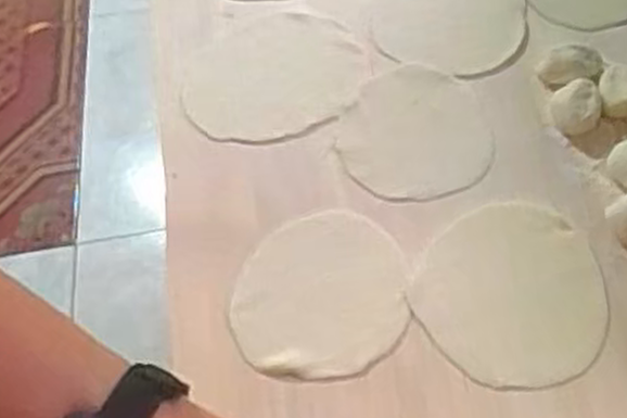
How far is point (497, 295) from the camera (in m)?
0.468
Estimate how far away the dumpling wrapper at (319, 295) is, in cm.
47.3
